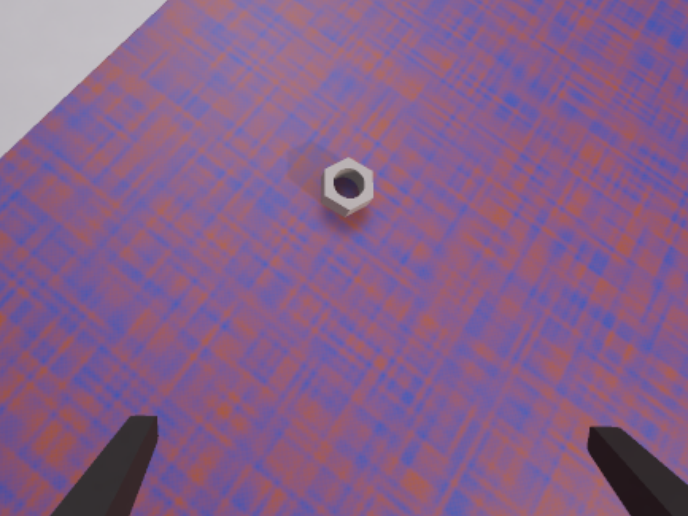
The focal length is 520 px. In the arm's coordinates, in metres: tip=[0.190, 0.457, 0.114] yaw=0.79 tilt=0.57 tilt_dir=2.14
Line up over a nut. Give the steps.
Nut: at (356, 177)
Spot straight below the gripper: (278, 389)
Offset right in the image ≈ 0.039 m
Offset up in the image ≈ 0.109 m
Image right, in the arm's axes = (cos(yaw), sin(yaw)) = (cos(0.79), sin(0.79)) = (0.704, 0.710)
Image up, in the arm's axes = (-sin(yaw), cos(yaw)) = (-0.710, 0.704)
Move = offset right · image right + offset up · image up = 0.039 · (0.704, 0.710) + 0.109 · (-0.710, 0.704) = (-0.050, 0.104) m
Target = tip + move = (0.190, 0.457) + (-0.050, 0.104) = (0.140, 0.561) m
Distance to move = √((-0.050)² + 0.104²) = 0.115 m
Lined up before moving (within 0.02 m)? 0.115 ≥ 0.02, so no
